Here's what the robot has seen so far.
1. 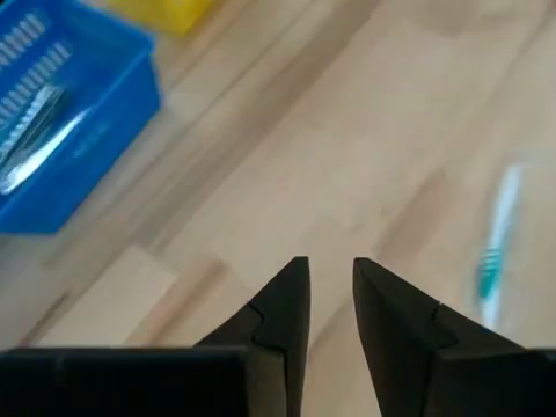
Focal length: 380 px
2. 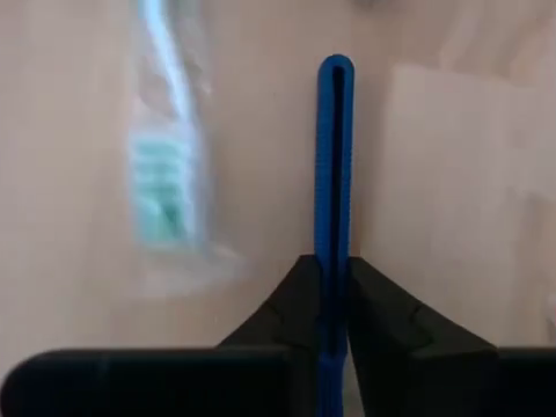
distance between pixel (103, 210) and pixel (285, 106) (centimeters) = 6
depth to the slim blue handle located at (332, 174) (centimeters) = 11
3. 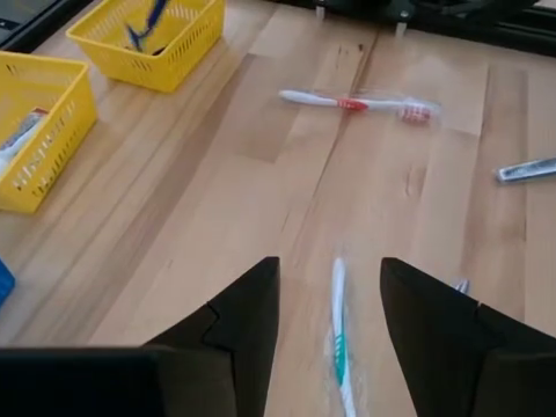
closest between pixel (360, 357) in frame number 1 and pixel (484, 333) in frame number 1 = pixel (484, 333) in frame number 1
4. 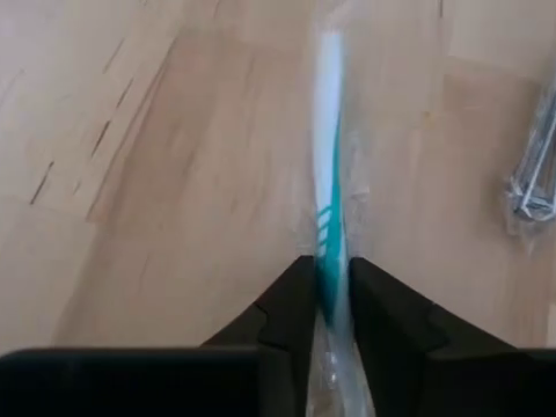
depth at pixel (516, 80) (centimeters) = 13
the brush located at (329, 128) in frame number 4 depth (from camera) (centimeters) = 12
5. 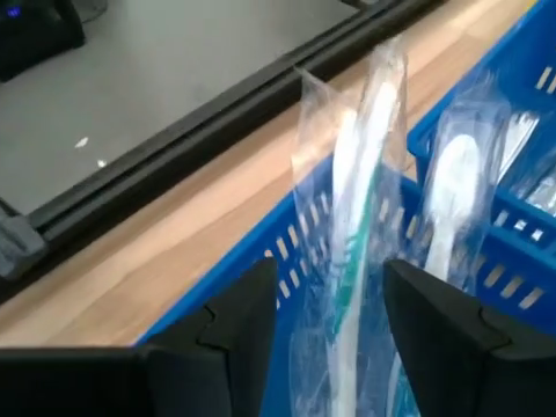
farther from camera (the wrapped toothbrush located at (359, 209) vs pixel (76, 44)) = pixel (76, 44)
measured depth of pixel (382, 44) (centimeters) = 29
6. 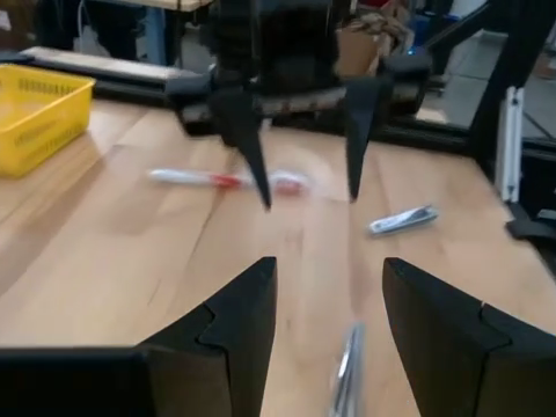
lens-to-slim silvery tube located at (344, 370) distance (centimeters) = 24
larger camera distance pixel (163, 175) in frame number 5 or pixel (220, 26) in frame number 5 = pixel (220, 26) in frame number 5
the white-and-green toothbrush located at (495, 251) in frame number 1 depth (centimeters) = 23
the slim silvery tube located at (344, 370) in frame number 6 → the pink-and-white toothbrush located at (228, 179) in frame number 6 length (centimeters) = 23
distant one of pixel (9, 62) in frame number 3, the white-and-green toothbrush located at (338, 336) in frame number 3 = pixel (9, 62) in frame number 3
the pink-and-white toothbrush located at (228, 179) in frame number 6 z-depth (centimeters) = 40
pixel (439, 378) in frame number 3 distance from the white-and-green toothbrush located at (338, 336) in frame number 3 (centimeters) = 21
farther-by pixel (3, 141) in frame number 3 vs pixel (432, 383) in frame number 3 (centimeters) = 31
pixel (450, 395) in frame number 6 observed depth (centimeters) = 7
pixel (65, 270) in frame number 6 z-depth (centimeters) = 29
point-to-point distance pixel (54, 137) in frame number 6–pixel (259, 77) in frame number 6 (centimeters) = 27
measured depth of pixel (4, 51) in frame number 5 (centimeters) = 180
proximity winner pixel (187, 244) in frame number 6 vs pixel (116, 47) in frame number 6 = pixel (187, 244) in frame number 6
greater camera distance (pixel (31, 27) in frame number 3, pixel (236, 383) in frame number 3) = pixel (31, 27) in frame number 3
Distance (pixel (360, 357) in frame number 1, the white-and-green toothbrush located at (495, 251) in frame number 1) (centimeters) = 11
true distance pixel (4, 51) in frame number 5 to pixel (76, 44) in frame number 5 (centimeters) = 31
